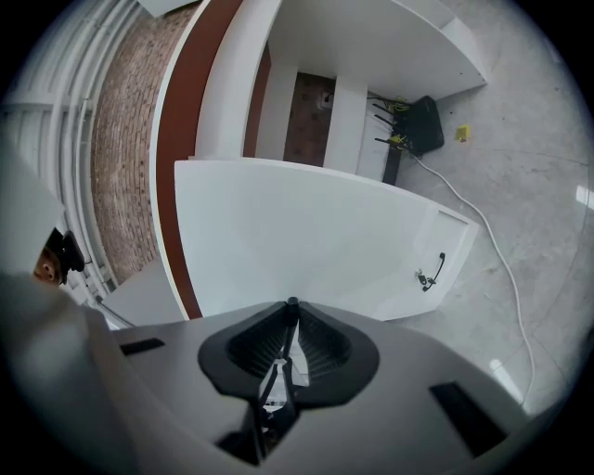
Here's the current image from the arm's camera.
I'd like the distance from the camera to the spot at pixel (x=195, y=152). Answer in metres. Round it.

0.17 metres from the camera.

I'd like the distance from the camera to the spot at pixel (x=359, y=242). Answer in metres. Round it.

0.22 metres from the camera.

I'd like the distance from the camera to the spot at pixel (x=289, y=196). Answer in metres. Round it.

0.19 metres from the camera.

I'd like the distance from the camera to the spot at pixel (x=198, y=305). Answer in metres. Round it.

0.24 metres from the camera.

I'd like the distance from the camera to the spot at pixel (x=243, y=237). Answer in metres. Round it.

0.21 metres from the camera.

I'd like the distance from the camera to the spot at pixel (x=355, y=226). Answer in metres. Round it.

0.21 metres from the camera.

